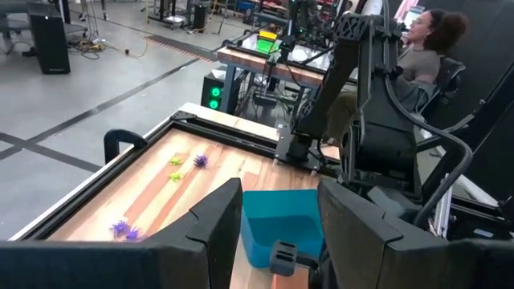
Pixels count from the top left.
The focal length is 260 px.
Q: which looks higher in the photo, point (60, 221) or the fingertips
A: the fingertips
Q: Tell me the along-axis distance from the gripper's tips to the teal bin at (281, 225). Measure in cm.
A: 34.8
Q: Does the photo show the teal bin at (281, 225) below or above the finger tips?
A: below
